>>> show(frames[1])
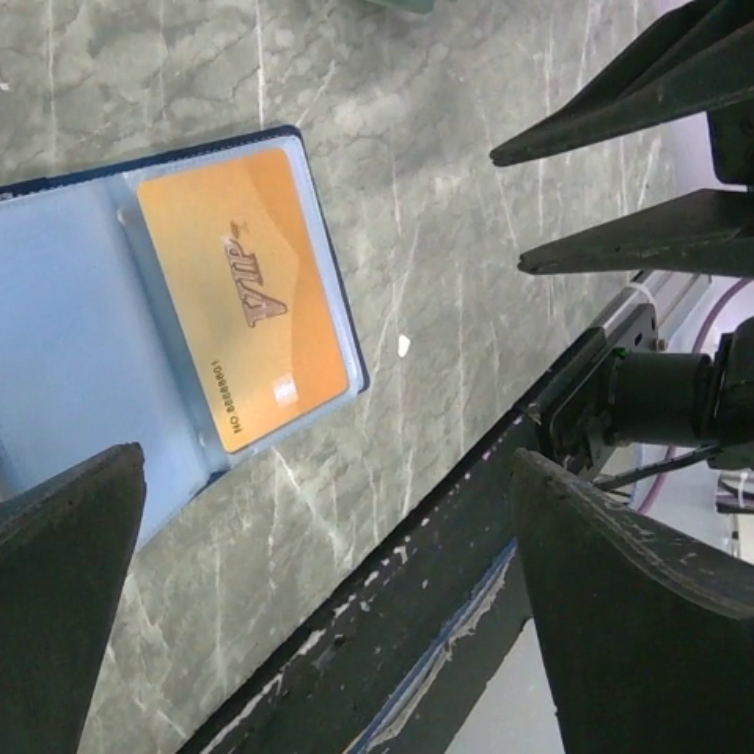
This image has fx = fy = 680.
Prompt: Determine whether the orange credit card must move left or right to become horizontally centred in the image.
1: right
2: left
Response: 1: right

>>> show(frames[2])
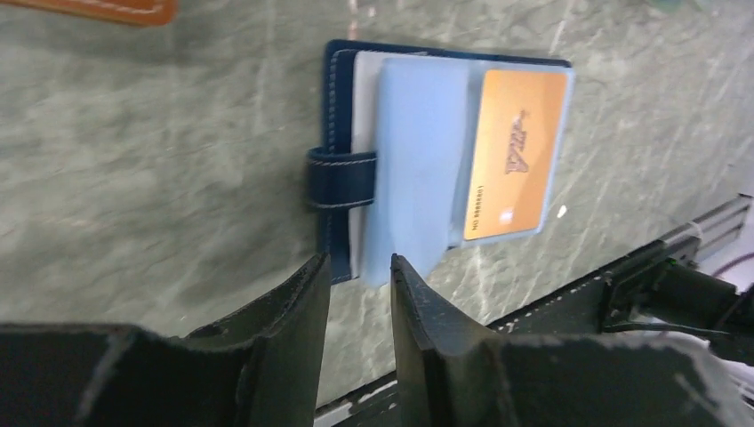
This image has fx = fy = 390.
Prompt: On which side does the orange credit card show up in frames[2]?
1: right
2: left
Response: 1: right

